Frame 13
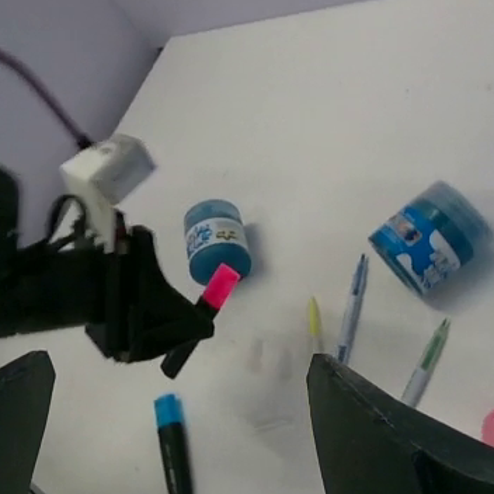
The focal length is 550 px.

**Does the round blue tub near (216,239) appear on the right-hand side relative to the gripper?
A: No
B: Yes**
B

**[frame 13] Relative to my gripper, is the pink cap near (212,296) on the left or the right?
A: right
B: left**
A

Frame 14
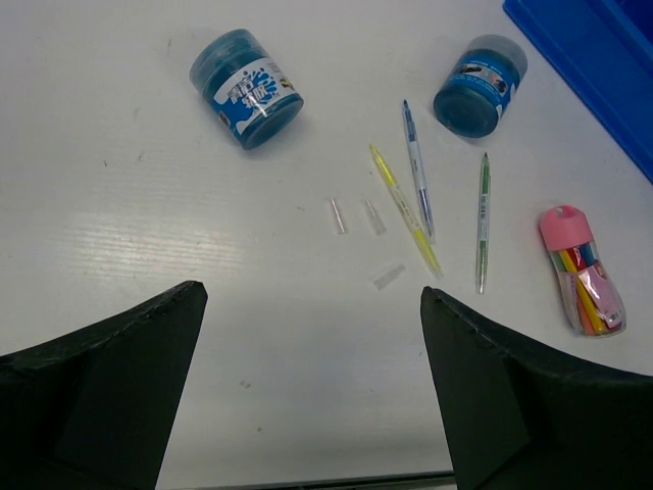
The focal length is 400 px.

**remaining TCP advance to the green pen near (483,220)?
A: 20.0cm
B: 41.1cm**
A

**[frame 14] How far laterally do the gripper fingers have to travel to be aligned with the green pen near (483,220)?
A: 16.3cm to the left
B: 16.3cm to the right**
B

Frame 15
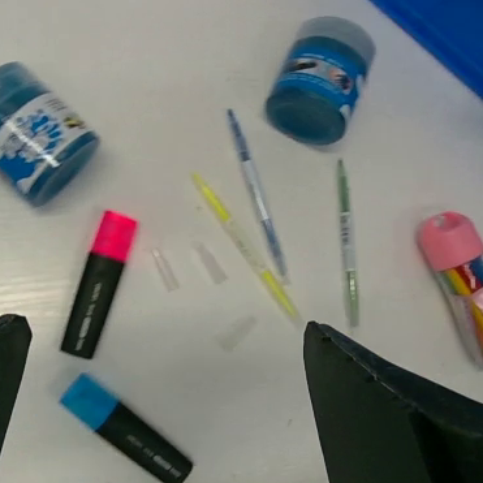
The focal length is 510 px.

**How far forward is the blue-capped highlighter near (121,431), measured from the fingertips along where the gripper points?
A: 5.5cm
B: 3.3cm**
A

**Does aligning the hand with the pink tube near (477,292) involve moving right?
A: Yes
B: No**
A

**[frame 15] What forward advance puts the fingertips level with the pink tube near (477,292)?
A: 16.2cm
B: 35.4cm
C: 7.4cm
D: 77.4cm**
A

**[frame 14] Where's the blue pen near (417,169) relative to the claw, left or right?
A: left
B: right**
B

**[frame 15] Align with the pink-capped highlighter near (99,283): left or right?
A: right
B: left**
B

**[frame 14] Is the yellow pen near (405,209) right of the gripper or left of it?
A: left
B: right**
B

